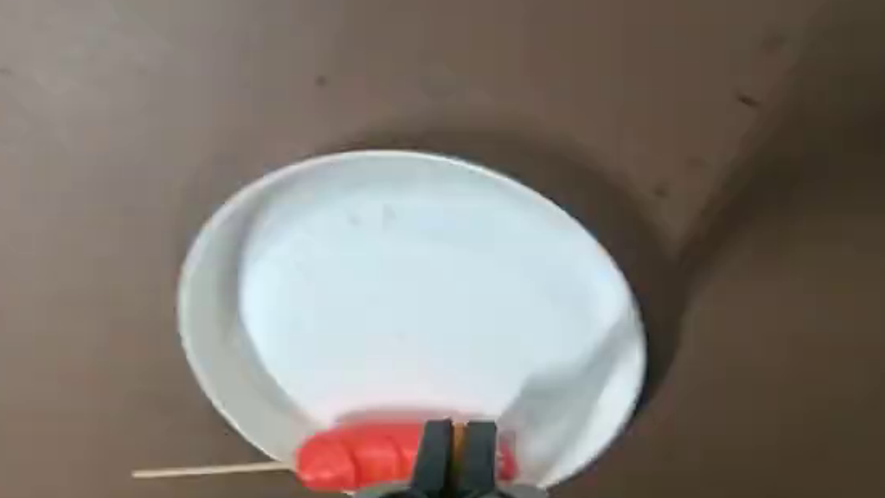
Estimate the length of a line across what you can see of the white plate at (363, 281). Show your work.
Physical span ≈ 17.8 cm
Edge pixels: (179, 292), (641, 332)
Span in pixels = sqrt((641 - 179)^2 + (332 - 292)^2) = 464 px
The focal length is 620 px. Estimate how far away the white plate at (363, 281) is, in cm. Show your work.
Depth = focal length * physical span / span in pixels = 620 * 17.8 / 464 = 23.8 cm
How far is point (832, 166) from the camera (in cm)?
21.6
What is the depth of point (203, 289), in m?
0.245
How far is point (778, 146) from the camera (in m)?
0.213
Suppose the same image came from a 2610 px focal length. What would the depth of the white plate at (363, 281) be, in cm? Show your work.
Depth = focal length * physical span / span in pixels = 2610 * 17.8 / 464 = 100.1 cm
